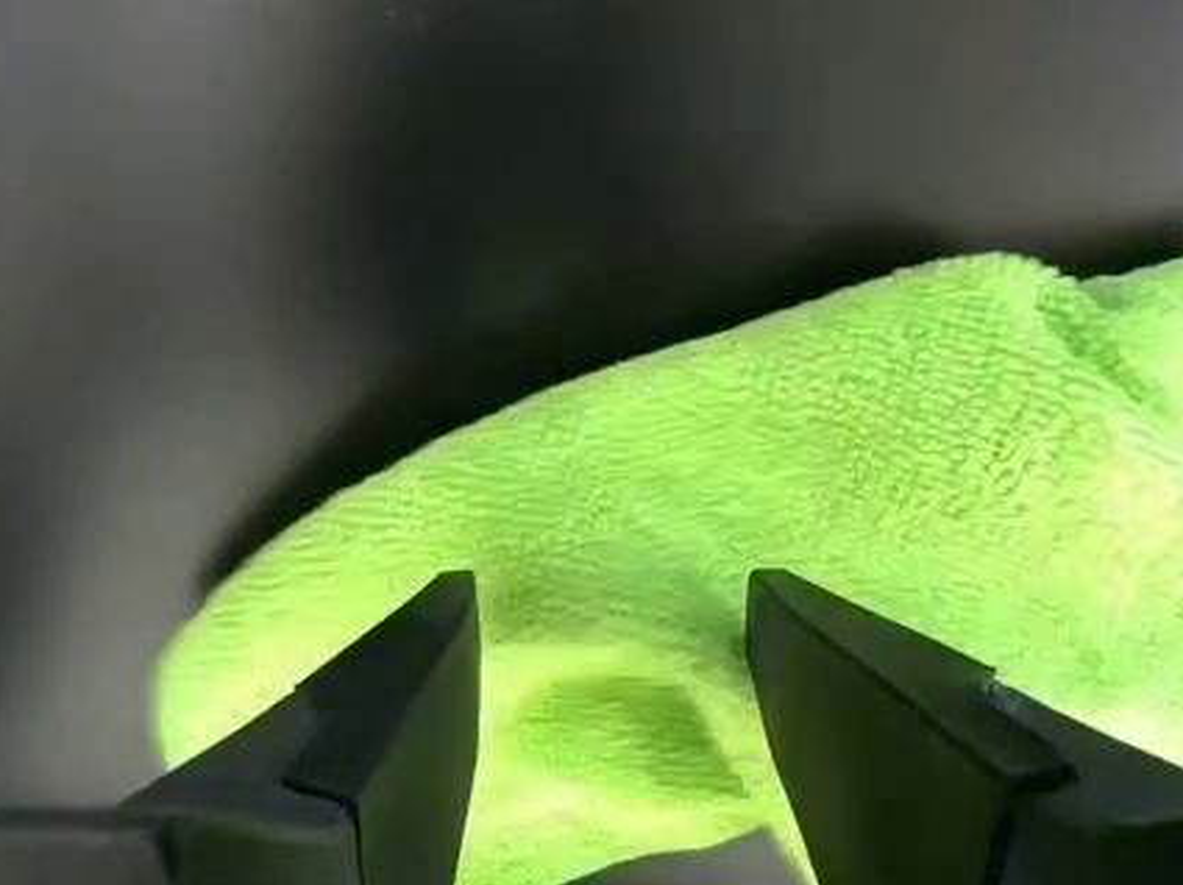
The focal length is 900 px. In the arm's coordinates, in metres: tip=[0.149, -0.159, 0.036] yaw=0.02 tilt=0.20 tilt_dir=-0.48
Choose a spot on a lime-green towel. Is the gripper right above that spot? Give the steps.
Lime-green towel: at (1078, 466)
Where the gripper would land: (585, 566)
Gap right in the picture ~ 0.063 m
Gap up in the picture ~ 0.013 m
Picture right, in the arm's axes = (cos(yaw), sin(yaw)) = (cos(0.02), sin(0.02)) = (1.000, 0.020)
Picture up, in the arm's axes = (-sin(yaw), cos(yaw)) = (-0.020, 1.000)
Move = gap right * picture right + gap up * picture up = 0.063 * (1.000, 0.020) + 0.013 * (-0.020, 1.000) = (0.063, 0.014) m
Target = tip + move = (0.149, -0.159) + (0.063, 0.014) = (0.212, -0.145) m
Distance to move = sqrt(0.063**2 + 0.014**2) = 0.065 m
Lined up (within 0.02 m)? 0.065 >= 0.02, so no
